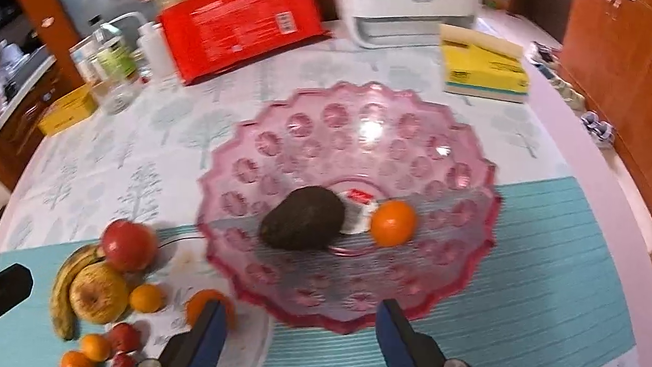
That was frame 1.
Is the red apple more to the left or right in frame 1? Left.
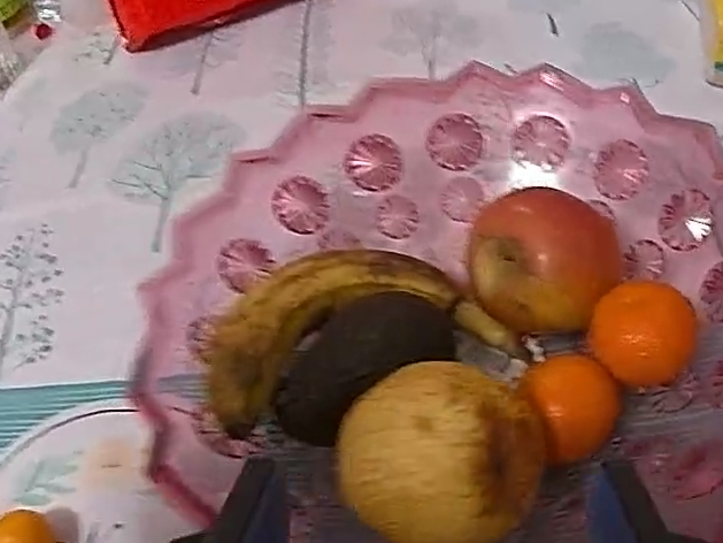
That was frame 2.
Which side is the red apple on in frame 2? Right.
